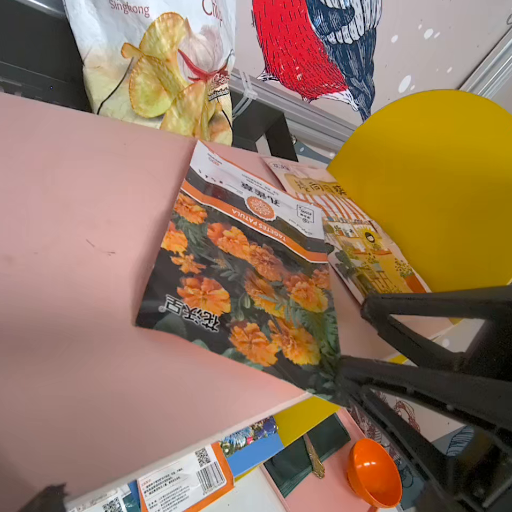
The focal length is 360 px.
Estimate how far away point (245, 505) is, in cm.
55.7
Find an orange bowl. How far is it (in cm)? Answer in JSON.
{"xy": [374, 479], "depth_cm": 67.5}
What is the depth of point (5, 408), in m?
0.11
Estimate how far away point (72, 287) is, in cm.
14.4
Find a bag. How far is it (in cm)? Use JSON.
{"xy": [153, 30], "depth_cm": 25.5}
